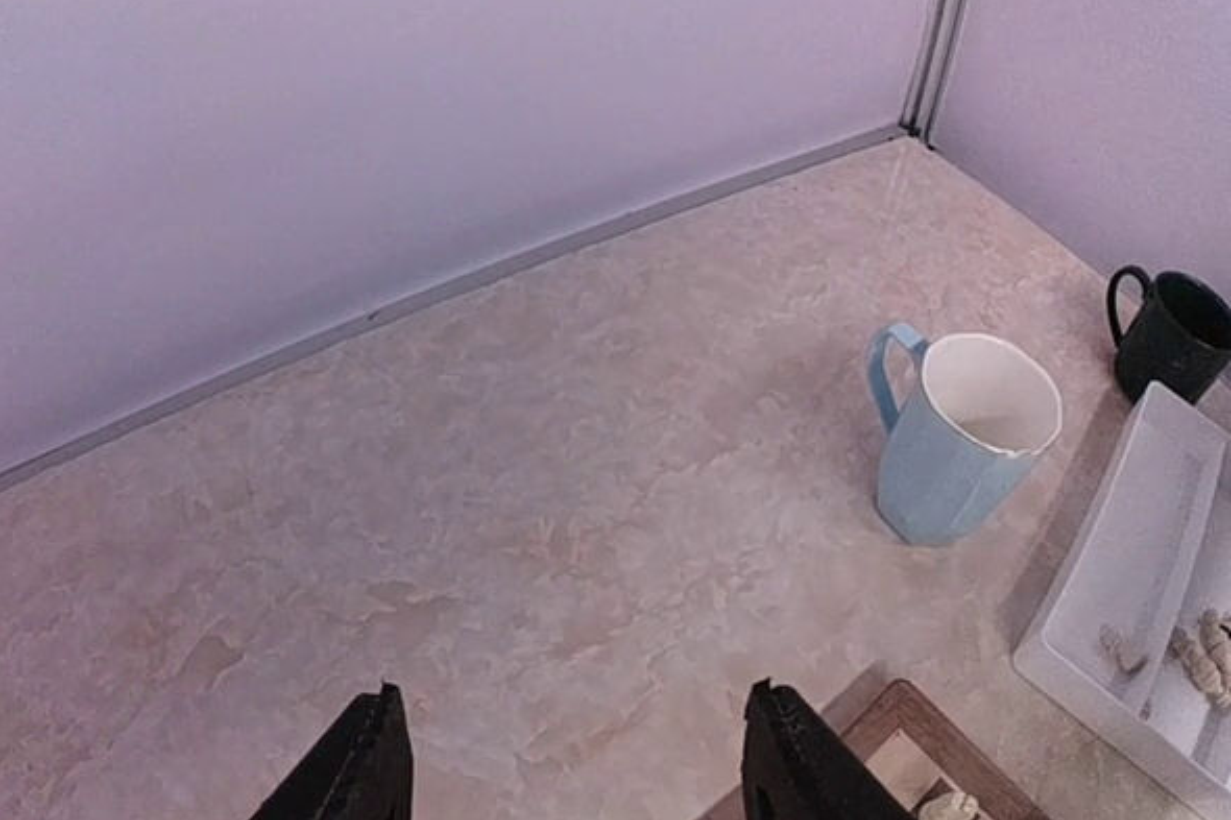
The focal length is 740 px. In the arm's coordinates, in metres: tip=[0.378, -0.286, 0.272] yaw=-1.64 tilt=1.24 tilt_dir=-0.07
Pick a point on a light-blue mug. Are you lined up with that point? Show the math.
Light-blue mug: at (983, 412)
Going straight down, the gripper lands: below the picture
Error right in the picture: about 0.236 m
Error up in the picture: about 0.210 m
Picture right, in the arm's axes = (cos(yaw), sin(yaw)) = (cos(-1.64), sin(-1.64)) = (-0.069, -0.998)
Picture up, in the arm's axes = (-sin(yaw), cos(yaw)) = (0.998, -0.069)
Move = error right * picture right + error up * picture up = 0.236 * (-0.069, -0.998) + 0.210 * (0.998, -0.069) = (0.193, -0.250) m
Target = tip + move = (0.378, -0.286) + (0.193, -0.250) = (0.571, -0.536) m
Distance to move = sqrt(0.193^2 + (-0.250)^2) = 0.316 m
Lined up (within 0.02 m)? 0.316 >= 0.02, so no
